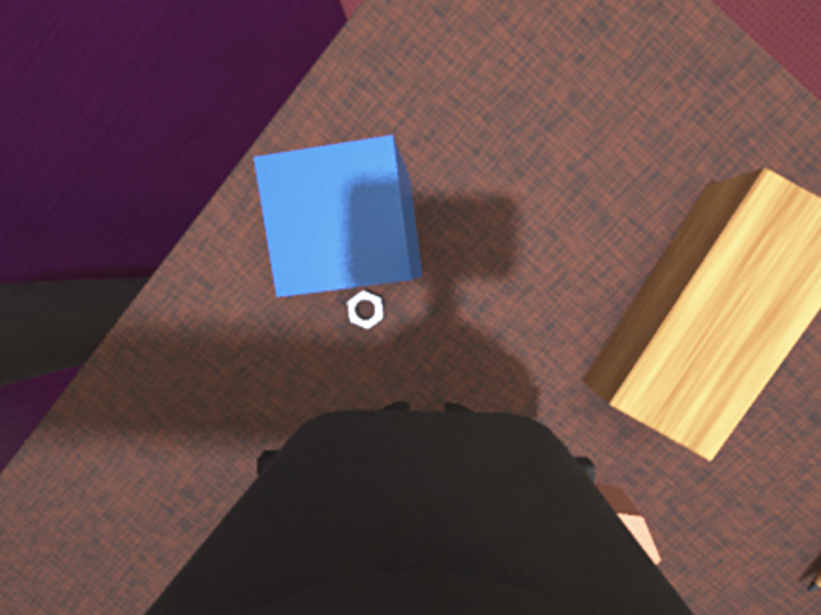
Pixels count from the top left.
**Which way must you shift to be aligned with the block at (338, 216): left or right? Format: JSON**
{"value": "left"}

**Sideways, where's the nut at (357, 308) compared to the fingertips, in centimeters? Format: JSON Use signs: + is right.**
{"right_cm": -3.5}

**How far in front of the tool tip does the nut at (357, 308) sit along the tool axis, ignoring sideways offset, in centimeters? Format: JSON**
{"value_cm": 1.1}

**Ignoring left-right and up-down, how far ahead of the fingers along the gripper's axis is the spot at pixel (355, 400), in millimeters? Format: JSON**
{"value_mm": 15}

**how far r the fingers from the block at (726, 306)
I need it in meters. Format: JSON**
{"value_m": 0.131}

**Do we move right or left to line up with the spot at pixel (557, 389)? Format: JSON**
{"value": "right"}

